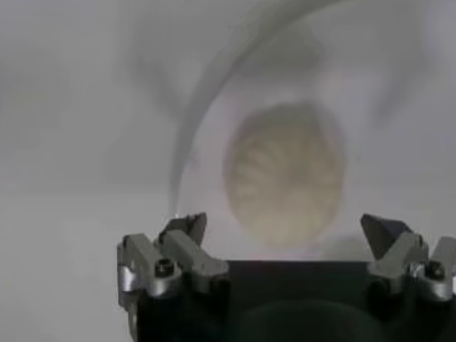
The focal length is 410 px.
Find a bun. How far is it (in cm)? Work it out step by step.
Position in the image: (283, 172)
Edge pixels: (284, 103), (284, 246)
Apparent size = 246 - 103 = 143 px
Real size: about 9.7 cm
Distance = focal length * real size / apparent size = 410 * 9.7 / 143 = 27.8 cm
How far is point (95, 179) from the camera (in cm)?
28.7
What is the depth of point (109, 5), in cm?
28.6
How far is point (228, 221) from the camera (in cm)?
28.8
